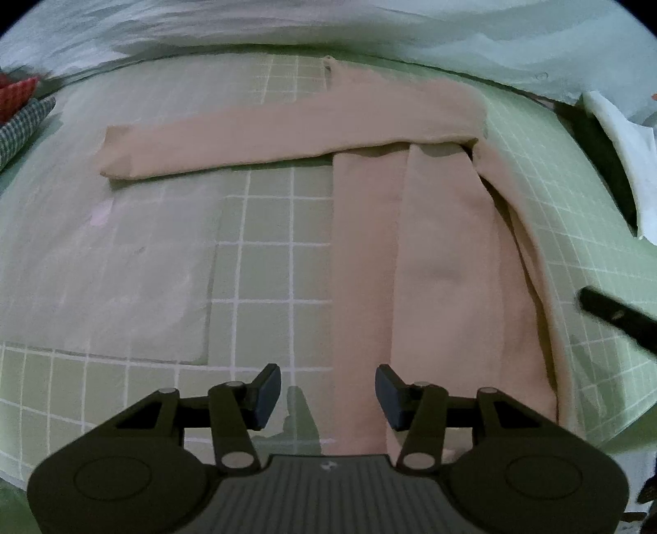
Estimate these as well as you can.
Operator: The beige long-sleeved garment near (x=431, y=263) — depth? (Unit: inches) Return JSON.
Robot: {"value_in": 8.5}
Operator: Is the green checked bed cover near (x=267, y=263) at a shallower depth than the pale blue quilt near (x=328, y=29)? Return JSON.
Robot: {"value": true}
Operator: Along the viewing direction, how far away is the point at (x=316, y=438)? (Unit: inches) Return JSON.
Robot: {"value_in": 6.5}
